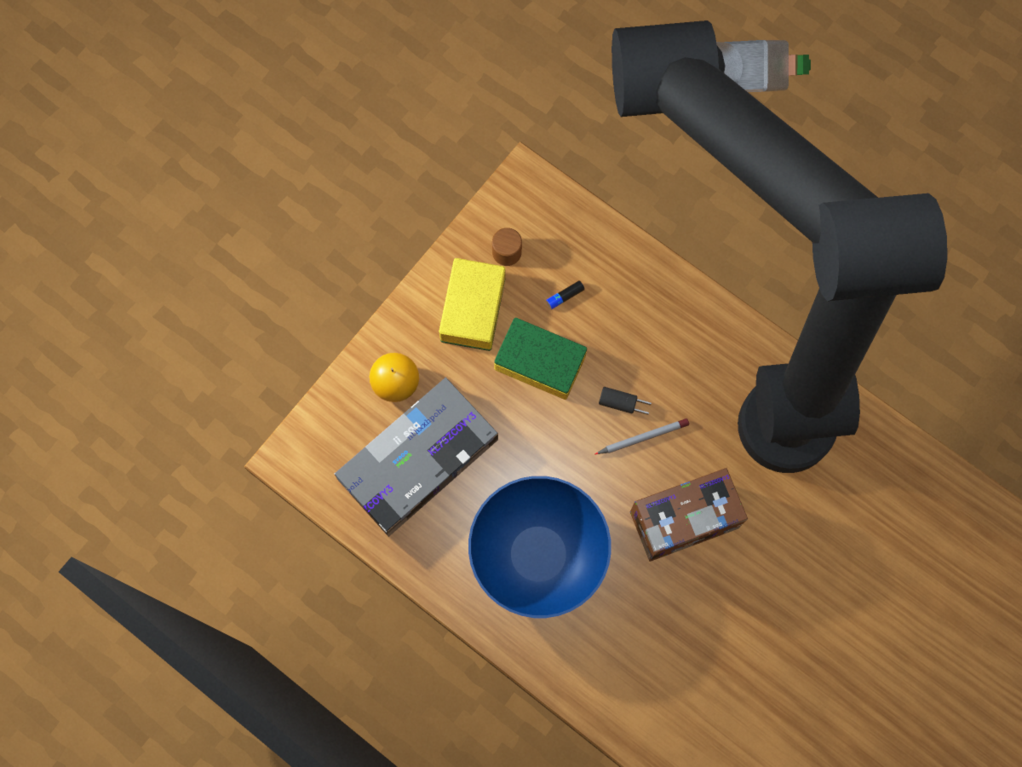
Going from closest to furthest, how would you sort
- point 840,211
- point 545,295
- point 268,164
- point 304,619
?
point 840,211 → point 545,295 → point 304,619 → point 268,164

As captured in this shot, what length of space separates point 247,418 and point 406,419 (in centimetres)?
96.0

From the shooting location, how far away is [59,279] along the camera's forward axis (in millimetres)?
2647

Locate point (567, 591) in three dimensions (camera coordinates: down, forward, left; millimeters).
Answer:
(247, 1654, -67)

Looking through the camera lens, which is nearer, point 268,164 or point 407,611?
point 407,611

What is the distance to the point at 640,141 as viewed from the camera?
273.0cm

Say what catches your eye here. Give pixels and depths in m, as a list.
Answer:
- pen [644,436]: 1.712 m
- box [688,514]: 1.624 m

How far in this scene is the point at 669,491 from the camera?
1.63m

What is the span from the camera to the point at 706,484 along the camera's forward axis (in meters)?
1.63

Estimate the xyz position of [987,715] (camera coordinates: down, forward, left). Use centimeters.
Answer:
(38.9, 163.3, -55.9)

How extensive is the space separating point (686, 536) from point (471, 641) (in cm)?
28.4

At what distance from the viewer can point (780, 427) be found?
5.139 ft

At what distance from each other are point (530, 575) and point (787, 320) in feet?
3.73

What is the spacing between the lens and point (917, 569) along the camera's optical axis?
1.68m

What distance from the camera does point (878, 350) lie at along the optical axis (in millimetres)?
2617

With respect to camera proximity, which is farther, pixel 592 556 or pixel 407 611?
pixel 407 611

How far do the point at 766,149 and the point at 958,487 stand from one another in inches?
23.59

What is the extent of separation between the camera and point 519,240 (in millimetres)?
1749
